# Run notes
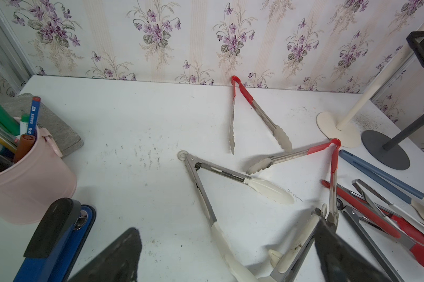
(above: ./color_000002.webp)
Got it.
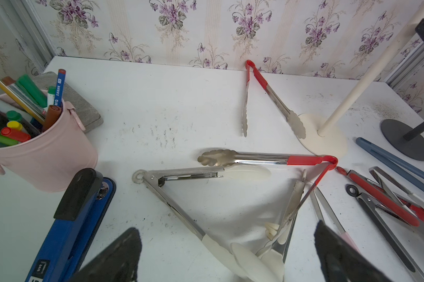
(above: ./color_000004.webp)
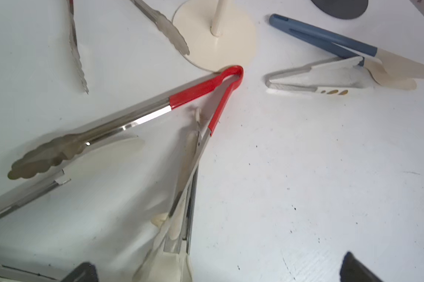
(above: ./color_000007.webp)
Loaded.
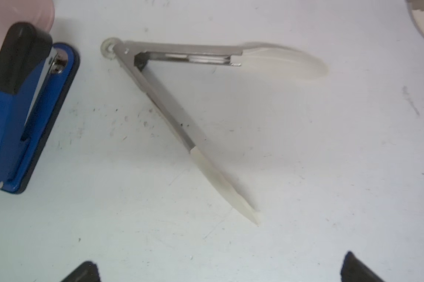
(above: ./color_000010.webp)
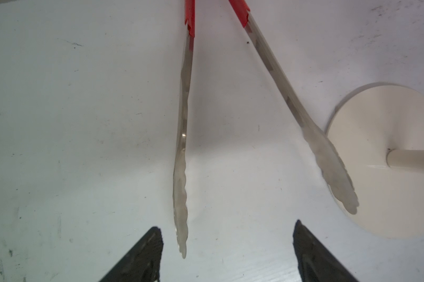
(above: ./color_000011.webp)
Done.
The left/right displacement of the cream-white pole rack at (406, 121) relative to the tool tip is 18 cm right.
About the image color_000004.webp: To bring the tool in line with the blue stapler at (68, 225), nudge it left.
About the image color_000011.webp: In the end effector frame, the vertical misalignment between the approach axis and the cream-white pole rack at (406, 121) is 2 cm up.
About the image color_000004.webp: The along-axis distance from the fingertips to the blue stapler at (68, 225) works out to 8 cm.
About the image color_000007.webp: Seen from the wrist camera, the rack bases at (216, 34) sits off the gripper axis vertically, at 4 cm up.
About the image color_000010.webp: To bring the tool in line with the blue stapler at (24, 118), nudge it left.
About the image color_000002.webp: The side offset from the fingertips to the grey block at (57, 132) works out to 31 cm left.
